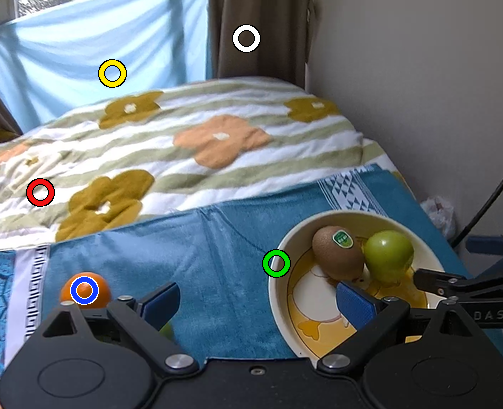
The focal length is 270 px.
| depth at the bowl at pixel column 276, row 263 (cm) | 24.2 |
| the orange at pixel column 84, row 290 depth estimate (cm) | 20.3 |
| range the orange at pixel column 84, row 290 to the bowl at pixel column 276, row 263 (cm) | 18.6 |
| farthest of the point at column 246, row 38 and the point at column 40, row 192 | point at column 246, row 38 |
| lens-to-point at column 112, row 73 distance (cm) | 117.6 |
